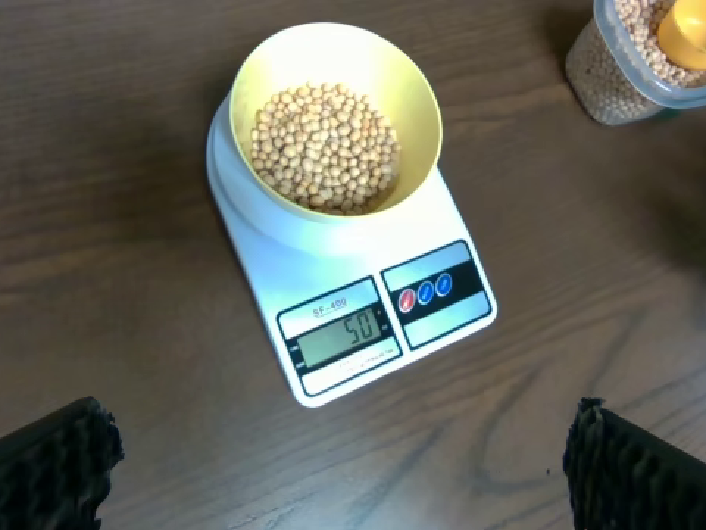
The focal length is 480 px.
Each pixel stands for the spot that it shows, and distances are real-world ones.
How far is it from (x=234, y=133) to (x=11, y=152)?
16.4cm

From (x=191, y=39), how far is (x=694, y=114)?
45.3 cm

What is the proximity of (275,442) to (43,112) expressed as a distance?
26.0cm

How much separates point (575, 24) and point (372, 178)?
29.7cm

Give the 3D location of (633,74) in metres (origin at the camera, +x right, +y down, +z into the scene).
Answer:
(0.203, -0.138, 0.346)

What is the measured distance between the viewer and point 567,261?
37.4cm

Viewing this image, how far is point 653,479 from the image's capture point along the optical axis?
2.81 inches

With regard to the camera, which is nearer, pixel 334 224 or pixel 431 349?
pixel 334 224

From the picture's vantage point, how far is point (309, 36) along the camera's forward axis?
27.5 centimetres

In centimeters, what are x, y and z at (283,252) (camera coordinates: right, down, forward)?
(-4.3, -0.8, 29.7)

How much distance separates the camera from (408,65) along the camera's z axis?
0.923 feet

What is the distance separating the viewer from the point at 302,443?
295 millimetres

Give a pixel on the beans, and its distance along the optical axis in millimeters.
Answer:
(324, 145), 293 millimeters

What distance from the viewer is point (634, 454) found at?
0.249 feet

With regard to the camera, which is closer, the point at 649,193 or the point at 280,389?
the point at 280,389

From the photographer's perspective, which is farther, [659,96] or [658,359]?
[658,359]

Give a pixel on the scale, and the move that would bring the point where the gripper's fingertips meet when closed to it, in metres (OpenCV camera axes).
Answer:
(378, 318), offset (0.019, 0.000, 0.212)

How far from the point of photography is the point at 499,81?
40.3 cm

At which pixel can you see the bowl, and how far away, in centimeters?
(419, 109), 28.9 centimeters

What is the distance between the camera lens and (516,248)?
1.202 ft
